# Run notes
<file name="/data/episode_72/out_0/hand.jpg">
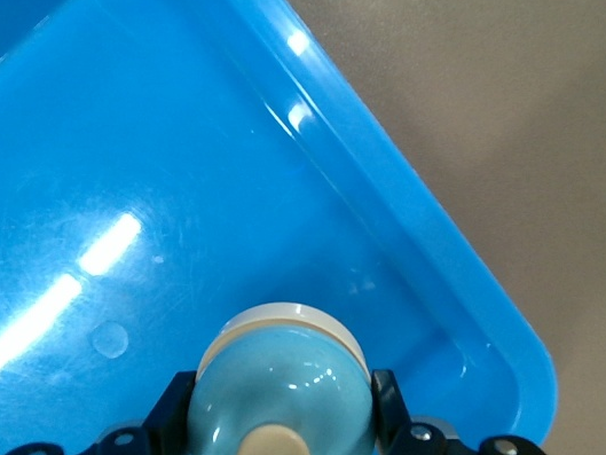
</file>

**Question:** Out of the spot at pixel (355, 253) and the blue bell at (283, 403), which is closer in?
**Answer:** The blue bell at (283, 403)

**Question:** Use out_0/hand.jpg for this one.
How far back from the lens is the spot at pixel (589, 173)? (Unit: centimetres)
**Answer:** 17.8 centimetres

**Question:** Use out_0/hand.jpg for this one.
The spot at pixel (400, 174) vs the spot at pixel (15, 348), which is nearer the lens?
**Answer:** The spot at pixel (400, 174)

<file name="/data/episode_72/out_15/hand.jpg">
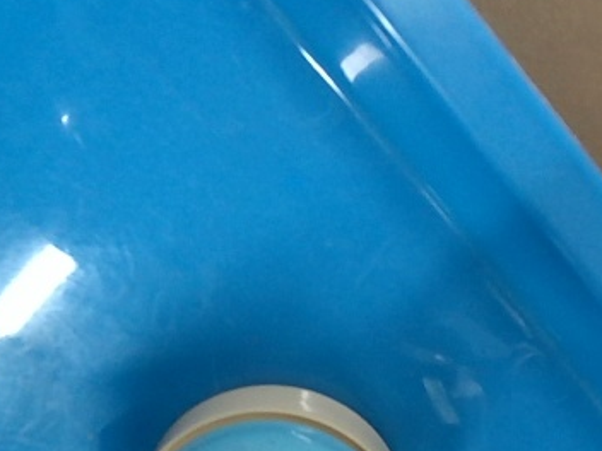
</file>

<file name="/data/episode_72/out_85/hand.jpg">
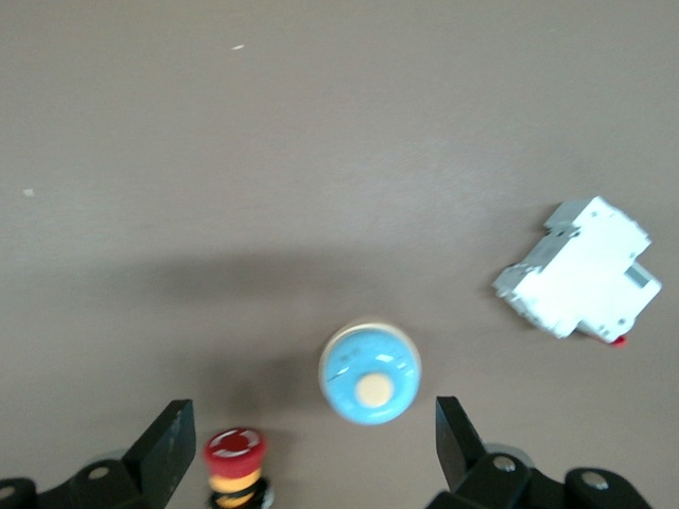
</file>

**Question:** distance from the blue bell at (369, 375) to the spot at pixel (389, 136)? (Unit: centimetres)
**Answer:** 15.0 centimetres

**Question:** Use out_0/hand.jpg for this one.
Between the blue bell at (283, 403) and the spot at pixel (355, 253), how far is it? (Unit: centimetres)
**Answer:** 7.6 centimetres

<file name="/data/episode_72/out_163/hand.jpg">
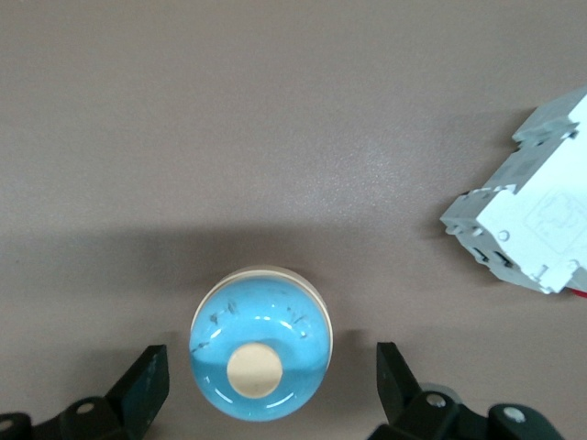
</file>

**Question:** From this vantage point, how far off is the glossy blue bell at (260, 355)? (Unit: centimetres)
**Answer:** 12.6 centimetres

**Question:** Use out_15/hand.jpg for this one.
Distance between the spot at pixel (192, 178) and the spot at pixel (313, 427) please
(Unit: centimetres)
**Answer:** 6.1 centimetres

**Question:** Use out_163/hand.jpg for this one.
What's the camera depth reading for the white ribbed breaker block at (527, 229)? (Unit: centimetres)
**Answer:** 13.3 centimetres

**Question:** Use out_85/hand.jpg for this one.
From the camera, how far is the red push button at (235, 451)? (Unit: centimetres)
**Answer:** 25.3 centimetres

